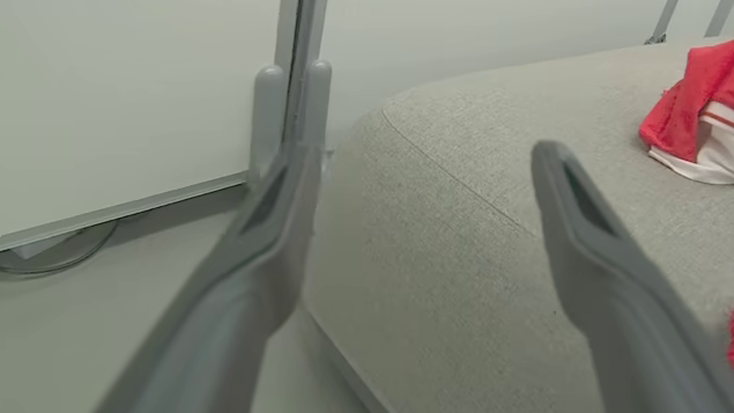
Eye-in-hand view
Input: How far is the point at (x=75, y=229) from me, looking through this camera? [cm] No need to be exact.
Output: 80 cm.
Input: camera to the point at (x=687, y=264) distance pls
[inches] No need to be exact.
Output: 13 in.
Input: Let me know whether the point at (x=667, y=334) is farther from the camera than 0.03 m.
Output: Yes.
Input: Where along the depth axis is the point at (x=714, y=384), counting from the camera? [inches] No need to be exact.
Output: 2 in.
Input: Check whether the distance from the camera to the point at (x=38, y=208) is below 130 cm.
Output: Yes.
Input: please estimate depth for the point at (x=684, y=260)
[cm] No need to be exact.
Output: 34 cm.
